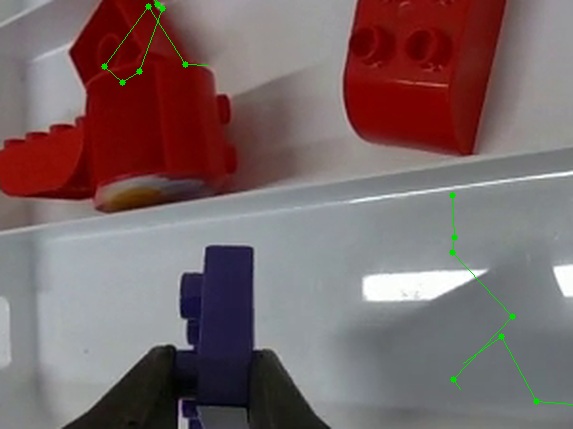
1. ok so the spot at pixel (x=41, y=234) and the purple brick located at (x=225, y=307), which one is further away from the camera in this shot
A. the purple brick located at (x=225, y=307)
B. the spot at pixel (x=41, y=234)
B
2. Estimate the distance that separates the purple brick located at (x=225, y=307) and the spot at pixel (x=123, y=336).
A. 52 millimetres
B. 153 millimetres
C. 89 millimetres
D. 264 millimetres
B
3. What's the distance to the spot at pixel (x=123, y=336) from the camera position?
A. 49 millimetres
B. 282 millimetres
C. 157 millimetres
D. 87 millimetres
B
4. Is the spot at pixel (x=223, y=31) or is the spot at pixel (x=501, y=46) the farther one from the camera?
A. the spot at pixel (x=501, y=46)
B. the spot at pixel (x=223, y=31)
B
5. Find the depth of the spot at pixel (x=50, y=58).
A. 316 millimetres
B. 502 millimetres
A
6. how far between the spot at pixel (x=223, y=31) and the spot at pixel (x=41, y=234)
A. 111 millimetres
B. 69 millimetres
A
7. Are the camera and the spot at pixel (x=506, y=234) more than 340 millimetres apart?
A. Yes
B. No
B
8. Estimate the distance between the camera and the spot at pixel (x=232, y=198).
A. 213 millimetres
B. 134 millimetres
A
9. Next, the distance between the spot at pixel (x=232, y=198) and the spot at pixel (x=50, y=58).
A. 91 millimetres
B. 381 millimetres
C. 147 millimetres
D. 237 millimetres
C
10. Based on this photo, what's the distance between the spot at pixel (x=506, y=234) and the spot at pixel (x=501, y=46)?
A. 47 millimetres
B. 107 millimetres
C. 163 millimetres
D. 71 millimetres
A
